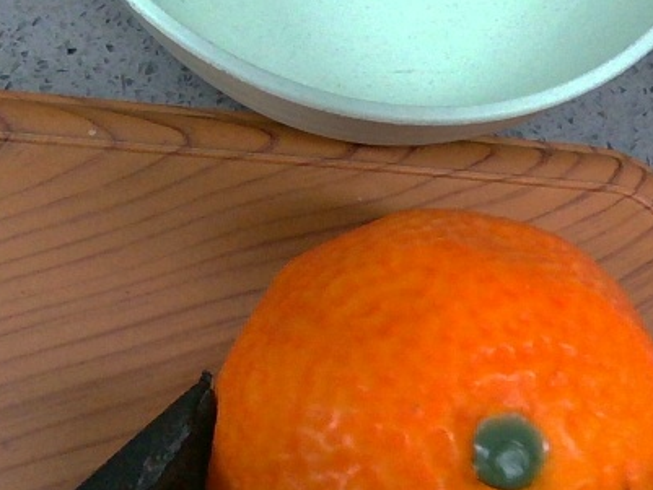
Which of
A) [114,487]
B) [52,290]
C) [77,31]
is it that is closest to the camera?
[114,487]

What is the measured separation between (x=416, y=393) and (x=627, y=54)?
7.8 centimetres

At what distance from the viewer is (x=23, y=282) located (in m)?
0.140

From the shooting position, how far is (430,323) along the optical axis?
75 mm

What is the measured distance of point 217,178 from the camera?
0.150m

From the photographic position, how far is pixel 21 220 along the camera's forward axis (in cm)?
14.3

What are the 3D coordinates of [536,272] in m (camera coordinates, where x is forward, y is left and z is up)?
(0.082, -0.027, -0.004)

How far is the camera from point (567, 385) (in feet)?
0.239

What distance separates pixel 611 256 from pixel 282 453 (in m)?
0.111

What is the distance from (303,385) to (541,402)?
0.028m

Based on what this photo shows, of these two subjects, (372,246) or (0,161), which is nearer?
(372,246)

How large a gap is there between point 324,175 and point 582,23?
0.067 meters

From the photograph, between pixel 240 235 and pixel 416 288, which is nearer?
pixel 416 288

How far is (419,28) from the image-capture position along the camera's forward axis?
168mm

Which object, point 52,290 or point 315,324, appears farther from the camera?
point 52,290

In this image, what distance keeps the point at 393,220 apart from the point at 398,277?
0.050ft

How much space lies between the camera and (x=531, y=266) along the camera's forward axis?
0.083 meters

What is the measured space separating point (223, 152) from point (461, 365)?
95 mm

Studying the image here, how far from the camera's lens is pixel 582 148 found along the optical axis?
0.164 m

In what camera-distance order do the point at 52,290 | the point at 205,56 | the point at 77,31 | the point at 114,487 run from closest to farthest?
the point at 114,487 → the point at 205,56 → the point at 52,290 → the point at 77,31

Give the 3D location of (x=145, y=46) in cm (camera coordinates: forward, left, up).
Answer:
(16.7, 4.4, 4.9)

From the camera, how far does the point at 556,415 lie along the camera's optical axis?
0.071 metres

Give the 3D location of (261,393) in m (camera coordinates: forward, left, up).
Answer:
(0.080, 0.008, -0.018)
